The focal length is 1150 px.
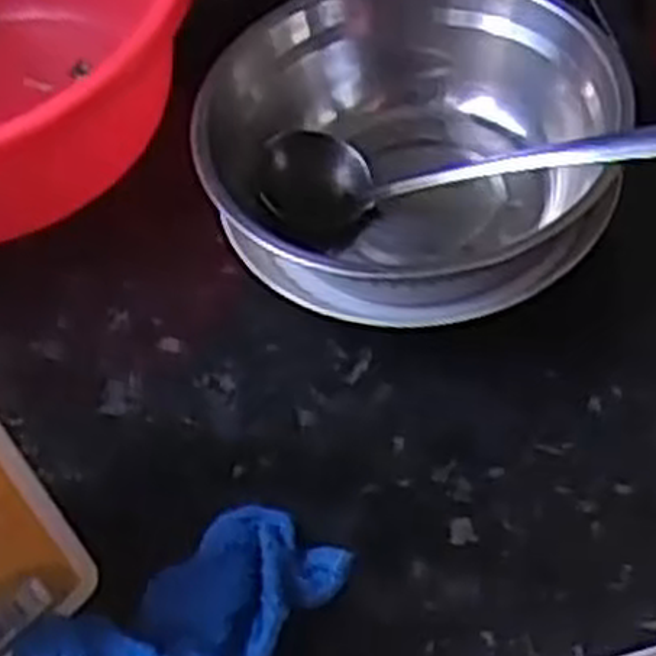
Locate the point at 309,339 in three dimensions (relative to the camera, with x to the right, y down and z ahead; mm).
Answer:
(-9, 6, 571)

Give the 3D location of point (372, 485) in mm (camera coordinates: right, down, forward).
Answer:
(20, 72, 523)

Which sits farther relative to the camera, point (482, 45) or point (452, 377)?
point (482, 45)

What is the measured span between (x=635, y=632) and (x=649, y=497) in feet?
0.211

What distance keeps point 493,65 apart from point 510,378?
185 millimetres

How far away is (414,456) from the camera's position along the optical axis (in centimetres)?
52.9

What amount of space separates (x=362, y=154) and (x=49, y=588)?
0.911 feet

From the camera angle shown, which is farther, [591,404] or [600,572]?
[591,404]

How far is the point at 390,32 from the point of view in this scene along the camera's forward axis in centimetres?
62.5

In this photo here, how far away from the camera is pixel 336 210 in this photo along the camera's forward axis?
1.957ft

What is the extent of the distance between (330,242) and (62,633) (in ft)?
0.766

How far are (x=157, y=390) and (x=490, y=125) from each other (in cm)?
22.9

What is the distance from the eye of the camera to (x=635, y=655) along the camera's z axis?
1.492 ft

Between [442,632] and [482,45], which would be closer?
[442,632]

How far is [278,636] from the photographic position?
0.457m

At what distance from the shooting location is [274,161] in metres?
0.596

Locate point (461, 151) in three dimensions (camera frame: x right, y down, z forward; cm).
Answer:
(7.3, -9.6, 62.9)

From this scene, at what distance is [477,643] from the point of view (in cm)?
46.9

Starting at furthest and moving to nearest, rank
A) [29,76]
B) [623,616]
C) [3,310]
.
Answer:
[29,76]
[3,310]
[623,616]

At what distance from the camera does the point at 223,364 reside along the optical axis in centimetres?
57.2

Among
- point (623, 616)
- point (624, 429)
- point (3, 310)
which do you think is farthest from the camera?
point (3, 310)

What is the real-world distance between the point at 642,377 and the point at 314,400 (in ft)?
0.511

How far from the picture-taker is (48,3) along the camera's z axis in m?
0.729
